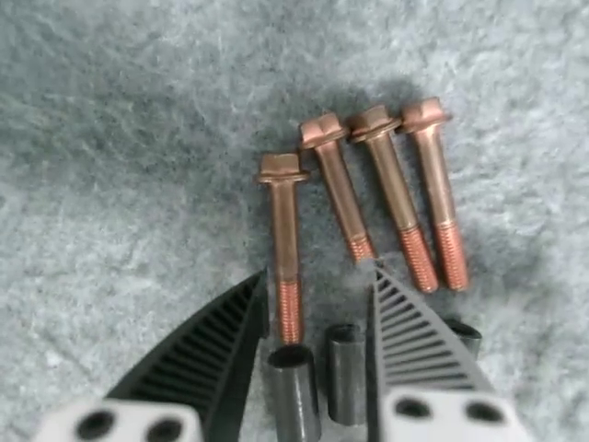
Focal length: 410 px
Guess how far the surface at (x=575, y=105) is from the lens. Reply in plain English.

The surface at (x=575, y=105) sits about 16.2 cm away.

depth of the surface at (x=188, y=113)
Reply in plain English.

Somewhere near 15.5 cm.

Roughly how far is the surface at (x=302, y=75) from the surface at (x=51, y=243) in the actual scene? Reply in plain English.

~11.4 cm

Distance of the surface at (x=54, y=425) from the lens? Reply in plain English.

7.5 cm.

Distance of the surface at (x=51, y=243) from the lens? Reply in plain English.

Depth: 15.8 cm.

